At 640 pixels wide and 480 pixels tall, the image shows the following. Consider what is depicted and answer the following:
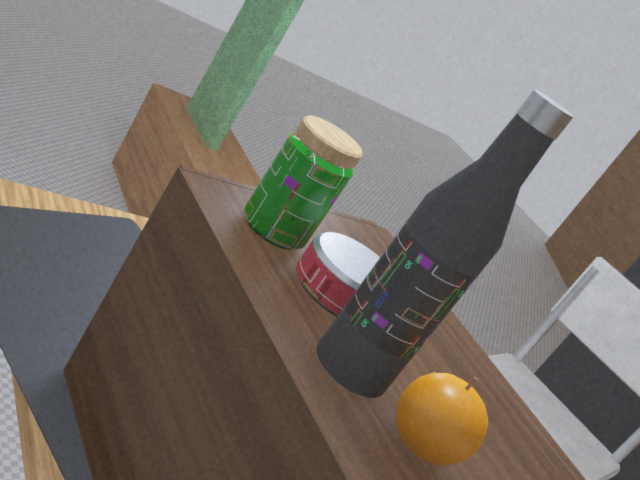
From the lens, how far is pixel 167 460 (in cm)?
59.0

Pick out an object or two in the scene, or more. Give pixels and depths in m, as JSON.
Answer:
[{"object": "jar", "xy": [302, 183], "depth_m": 0.614}]

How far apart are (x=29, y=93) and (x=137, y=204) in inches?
30.57

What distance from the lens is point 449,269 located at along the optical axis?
48.3 cm

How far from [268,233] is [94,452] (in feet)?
0.845

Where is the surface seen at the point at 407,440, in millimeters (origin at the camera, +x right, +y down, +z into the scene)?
(57, 130, 492)

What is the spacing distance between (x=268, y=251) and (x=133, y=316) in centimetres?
14.4

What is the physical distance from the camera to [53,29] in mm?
3675

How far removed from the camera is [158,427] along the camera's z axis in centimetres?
60.9

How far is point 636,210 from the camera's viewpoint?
4764 mm

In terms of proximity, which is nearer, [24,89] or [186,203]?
[186,203]

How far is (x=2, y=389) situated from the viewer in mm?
1708

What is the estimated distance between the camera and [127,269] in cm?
70.1

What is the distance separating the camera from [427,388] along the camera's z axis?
1.606 ft

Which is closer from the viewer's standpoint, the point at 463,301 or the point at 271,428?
the point at 271,428

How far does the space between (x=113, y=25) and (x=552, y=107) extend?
13.600 feet

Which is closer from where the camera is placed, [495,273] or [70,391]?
[70,391]

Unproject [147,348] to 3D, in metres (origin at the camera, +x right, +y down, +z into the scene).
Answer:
(-0.147, 0.093, 0.646)
